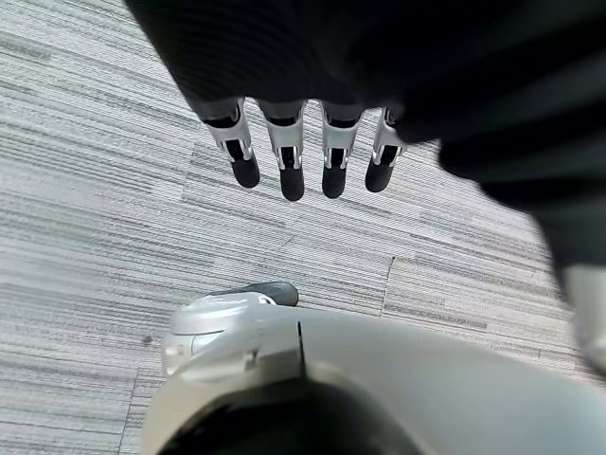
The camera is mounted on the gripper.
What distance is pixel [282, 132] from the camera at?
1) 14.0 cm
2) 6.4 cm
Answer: 1
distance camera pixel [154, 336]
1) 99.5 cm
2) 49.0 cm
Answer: 2
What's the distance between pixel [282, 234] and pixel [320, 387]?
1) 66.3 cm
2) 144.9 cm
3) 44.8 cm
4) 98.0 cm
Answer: 3
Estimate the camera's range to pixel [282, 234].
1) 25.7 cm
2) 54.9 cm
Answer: 2
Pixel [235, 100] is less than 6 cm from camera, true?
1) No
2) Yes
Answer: 1
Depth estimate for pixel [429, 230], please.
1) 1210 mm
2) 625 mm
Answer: 2
